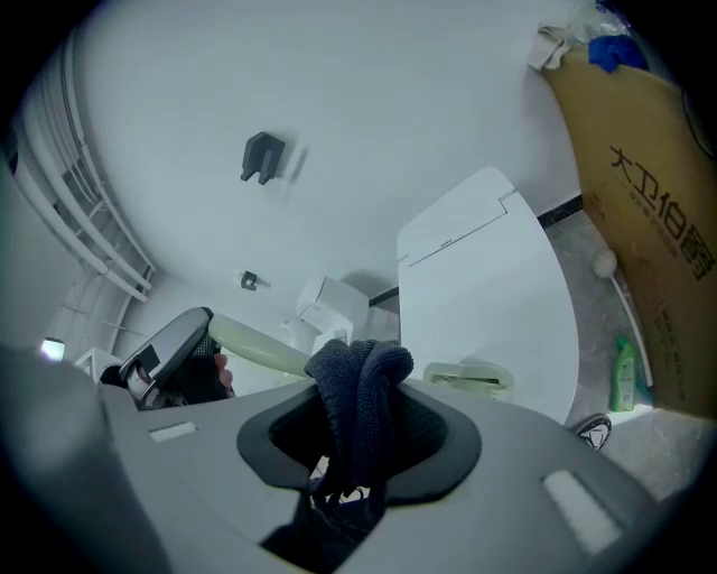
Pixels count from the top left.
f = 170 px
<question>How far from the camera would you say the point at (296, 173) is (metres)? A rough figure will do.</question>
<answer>0.56m</answer>
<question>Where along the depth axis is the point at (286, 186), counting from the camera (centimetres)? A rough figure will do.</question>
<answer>62cm</answer>
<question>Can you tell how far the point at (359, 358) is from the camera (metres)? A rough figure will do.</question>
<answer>0.09m</answer>
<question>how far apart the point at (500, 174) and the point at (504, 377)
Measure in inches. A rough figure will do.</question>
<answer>19in</answer>
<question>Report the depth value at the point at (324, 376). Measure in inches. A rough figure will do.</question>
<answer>3in</answer>
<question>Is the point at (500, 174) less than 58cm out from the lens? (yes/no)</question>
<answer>Yes</answer>
